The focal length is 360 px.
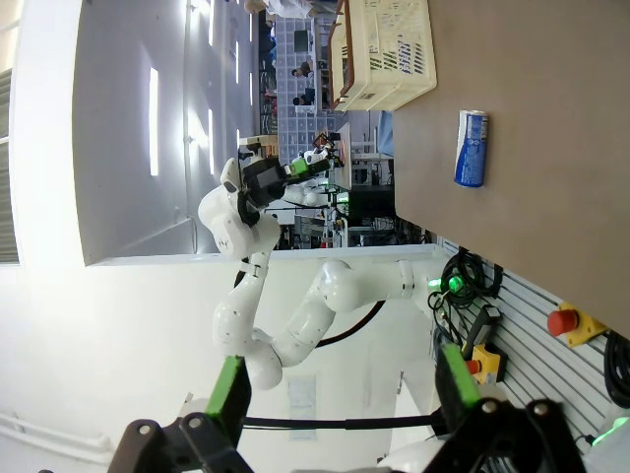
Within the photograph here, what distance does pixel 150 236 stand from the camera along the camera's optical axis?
2850mm

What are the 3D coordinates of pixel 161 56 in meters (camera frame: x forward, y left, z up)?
(2.977, 1.416, 1.864)

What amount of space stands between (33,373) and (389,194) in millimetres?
3283

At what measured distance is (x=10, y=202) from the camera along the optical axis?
1838 millimetres

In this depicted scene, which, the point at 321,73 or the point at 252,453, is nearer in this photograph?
the point at 252,453

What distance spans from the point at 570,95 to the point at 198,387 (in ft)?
7.627

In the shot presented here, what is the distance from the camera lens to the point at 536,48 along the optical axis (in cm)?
38.6

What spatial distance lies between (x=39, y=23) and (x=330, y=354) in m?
2.940

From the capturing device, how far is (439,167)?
2.702 feet

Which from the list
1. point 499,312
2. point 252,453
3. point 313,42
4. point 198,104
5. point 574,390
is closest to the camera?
point 574,390

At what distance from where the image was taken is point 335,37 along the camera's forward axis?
95.1 cm

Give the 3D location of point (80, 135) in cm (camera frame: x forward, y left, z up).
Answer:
(182.4, 139.0, 68.4)

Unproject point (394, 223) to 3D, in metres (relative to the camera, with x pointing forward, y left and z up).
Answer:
(3.919, -0.982, 0.265)

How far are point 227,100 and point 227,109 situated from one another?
17.2cm

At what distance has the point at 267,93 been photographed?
20.343 ft

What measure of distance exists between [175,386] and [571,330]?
2.232 metres

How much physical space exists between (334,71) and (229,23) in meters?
5.030

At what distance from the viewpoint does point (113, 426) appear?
217.4 centimetres

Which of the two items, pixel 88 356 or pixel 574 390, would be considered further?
pixel 88 356

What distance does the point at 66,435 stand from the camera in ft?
7.038

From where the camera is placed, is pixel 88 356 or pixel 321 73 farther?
pixel 321 73

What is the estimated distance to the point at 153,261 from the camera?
6.479 ft

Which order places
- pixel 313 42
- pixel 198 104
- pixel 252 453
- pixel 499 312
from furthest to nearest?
pixel 313 42, pixel 198 104, pixel 252 453, pixel 499 312
